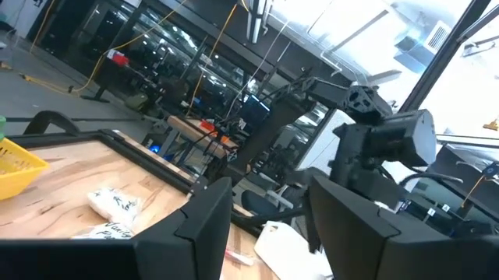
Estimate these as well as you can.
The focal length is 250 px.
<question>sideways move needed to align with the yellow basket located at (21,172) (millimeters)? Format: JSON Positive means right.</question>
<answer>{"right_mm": -311}</answer>
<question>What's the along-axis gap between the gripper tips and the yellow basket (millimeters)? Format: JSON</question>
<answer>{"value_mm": 196}</answer>
